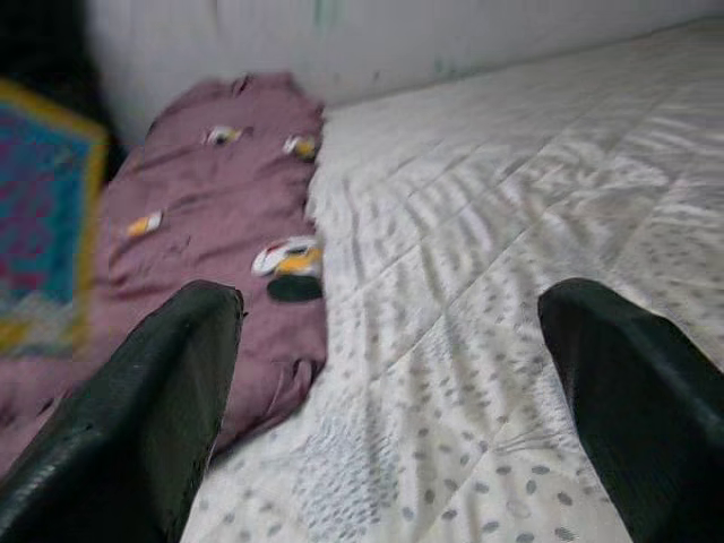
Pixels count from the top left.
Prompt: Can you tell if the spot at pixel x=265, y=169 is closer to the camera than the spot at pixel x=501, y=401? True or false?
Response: False

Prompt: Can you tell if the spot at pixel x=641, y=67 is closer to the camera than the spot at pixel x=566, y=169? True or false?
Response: False

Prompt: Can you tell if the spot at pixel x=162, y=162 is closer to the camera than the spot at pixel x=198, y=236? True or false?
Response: False

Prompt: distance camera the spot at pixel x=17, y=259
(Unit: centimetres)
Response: 26.5 cm

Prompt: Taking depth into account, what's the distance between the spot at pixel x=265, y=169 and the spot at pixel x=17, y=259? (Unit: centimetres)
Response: 55.3 cm

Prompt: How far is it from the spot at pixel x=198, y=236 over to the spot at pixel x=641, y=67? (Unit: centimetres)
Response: 98.5 cm

